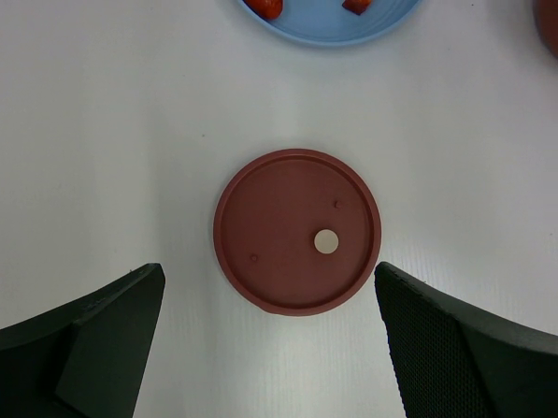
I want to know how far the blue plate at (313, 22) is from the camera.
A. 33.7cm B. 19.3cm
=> A.
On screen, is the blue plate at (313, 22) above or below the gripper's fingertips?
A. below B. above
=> B.
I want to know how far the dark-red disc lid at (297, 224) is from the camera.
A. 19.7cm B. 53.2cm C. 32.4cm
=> C.
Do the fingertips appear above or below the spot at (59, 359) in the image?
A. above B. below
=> A.
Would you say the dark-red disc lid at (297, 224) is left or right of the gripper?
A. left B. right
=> B.
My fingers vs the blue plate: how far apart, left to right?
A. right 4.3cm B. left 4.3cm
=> A.
